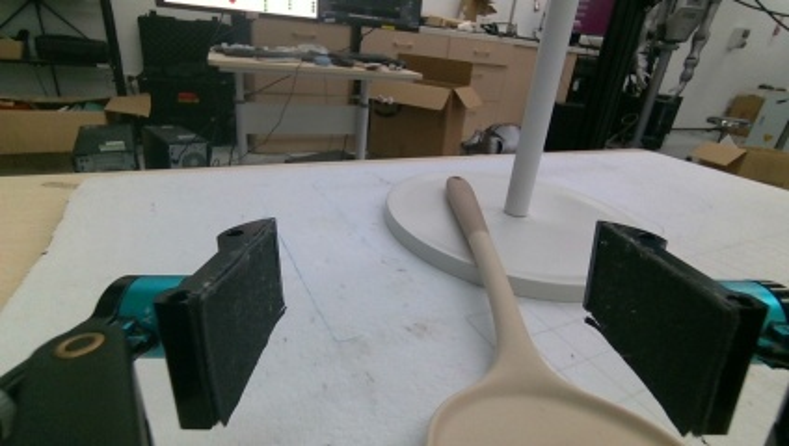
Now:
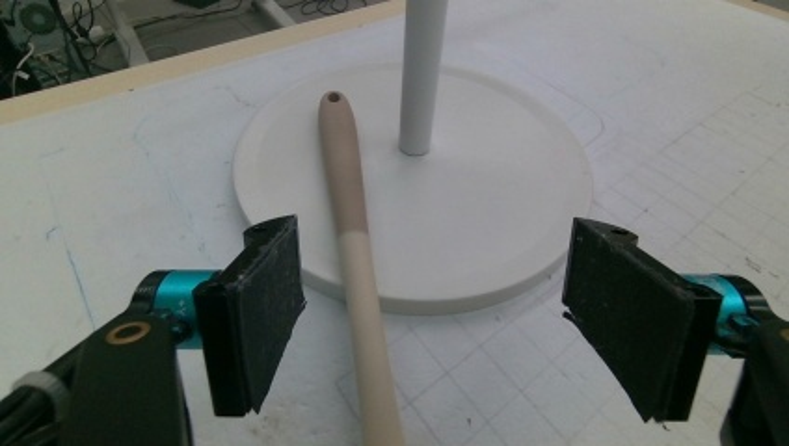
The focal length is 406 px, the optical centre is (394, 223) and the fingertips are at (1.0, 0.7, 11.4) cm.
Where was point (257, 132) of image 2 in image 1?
[401, 191]
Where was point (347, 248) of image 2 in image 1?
[476, 242]
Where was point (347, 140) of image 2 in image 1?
[468, 196]
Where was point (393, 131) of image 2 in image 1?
[500, 203]
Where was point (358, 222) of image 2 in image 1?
[482, 227]
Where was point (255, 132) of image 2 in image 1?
[400, 191]
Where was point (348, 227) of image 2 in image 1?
[476, 229]
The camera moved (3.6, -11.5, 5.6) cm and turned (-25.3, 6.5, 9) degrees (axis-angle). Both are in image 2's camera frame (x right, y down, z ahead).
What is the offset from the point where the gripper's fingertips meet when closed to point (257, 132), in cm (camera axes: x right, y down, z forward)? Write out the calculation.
In image 1: (401, 191)
Lens distortion: small
With the camera's turn undone = (401, 191) rotated by (25.3, -6.5, -9) degrees = (330, -7)
Shift in y = -7 - 132 = -139 px
Pixels from centre = -7 - 223 = -230 px
Depth = (focal length · move down - pixels from centre · move ahead) / shift = (406 · (-11.5) - (-230) · 5.6) / (-139) = (-4669 - (-1288)) / (-139) = -3381 / (-139) = 24.3 cm
Right of the camera = (x - centre x) · depth / focal length = (257 - 394) · 24.3 / 406 = -8.2 cm
Down from the camera = (y - centre y) · depth / focal length = (132 - 223) · 24.3 / 406 = -5.4 cm
Offset = (right, down, depth) - fingertips = (-8.2, -5.4, 24.3) - (1.0, 0.7, 11.4) = (-9.2, -6.1, 12.9) cm
Between the fingers? no
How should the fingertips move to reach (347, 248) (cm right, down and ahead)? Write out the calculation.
In image 1: (476, 242)
Lens distortion: small
With the camera's turn undone = (476, 242) rotated by (25.3, -6.5, -9) degrees = (421, 45)
Shift in y = 45 - 248 = -203 px
Pixels from centre = 45 - 223 = -178 px
Depth = (focal length · move down - pixels from centre · move ahead) / shift = (406 · (-11.5) - (-178) · 5.6) / (-203) = (-4669 - (-996.8)) / (-203) = -3672.2 / (-203) = 18.1 cm
Right of the camera = (x - centre x) · depth / focal length = (347 - 394) · 18.1 / 406 = -2.1 cm
Down from the camera = (y - centre y) · depth / focal length = (248 - 223) · 18.1 / 406 = 1.1 cm
Offset = (right, down, depth) - fingertips = (-2.1, 1.1, 18.1) - (1.0, 0.7, 11.4) = (-3.1, 0.4, 6.7) cm
Between the fingers? no
